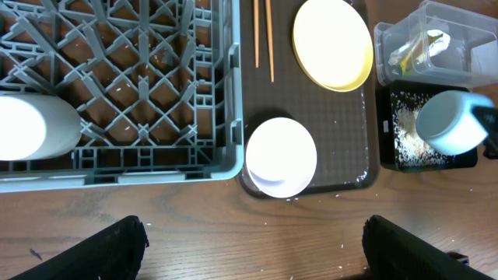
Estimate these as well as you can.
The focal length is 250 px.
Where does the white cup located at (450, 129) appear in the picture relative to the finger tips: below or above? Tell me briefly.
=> The white cup located at (450, 129) appears above the finger tips in the picture.
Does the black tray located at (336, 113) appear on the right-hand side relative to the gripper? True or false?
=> true
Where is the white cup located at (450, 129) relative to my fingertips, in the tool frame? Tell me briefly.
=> Shift 32.2 centimeters right, 9.0 centimeters down and 30.1 centimeters forward.
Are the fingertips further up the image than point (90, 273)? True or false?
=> True.
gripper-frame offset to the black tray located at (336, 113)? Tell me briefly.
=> It's 16.3 centimeters right, 9.4 centimeters down and 38.4 centimeters forward.
